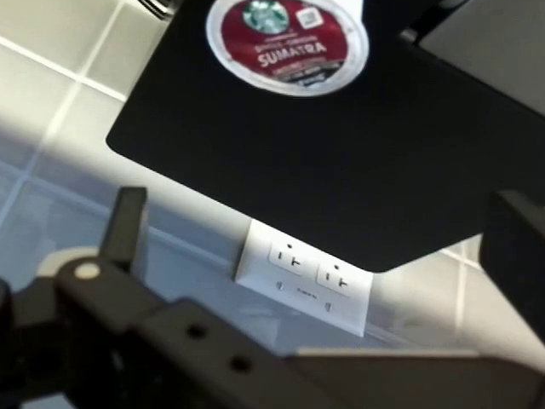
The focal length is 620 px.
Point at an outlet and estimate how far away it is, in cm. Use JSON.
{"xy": [306, 278], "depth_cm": 53.1}
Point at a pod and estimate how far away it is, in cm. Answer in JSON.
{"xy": [297, 0], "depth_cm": 18.3}
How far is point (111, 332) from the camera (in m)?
0.097
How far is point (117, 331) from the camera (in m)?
0.095
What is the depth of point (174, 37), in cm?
27.6
